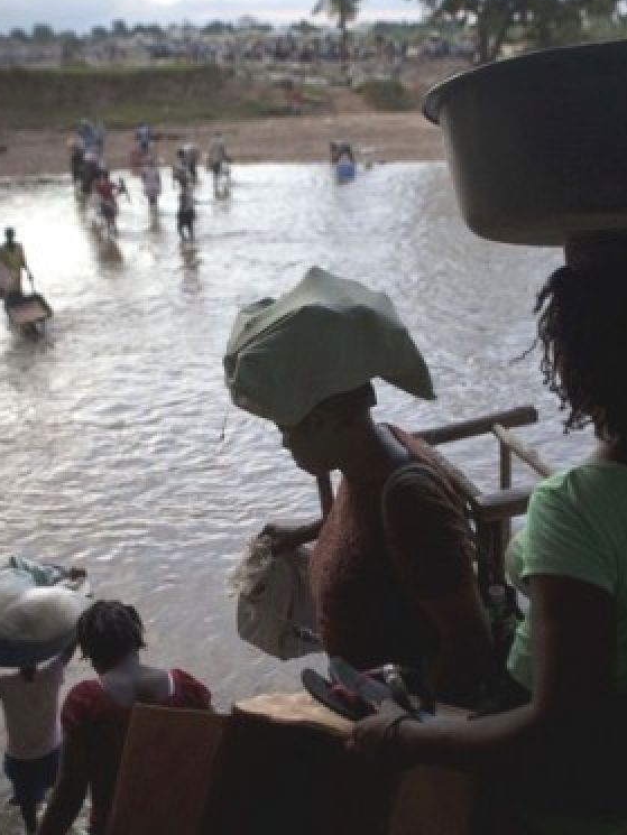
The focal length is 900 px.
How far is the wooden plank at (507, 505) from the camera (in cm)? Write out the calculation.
Opposite edges: (474, 509), (529, 500)
Physical span: about 15.3 cm
Span in pixels = sqrt((529 - 474)^2 + (509 - 500)^2) = 56 px
Depth = focal length * physical span / span in pixels = 900 * 15.3 / 56 = 245.9 cm
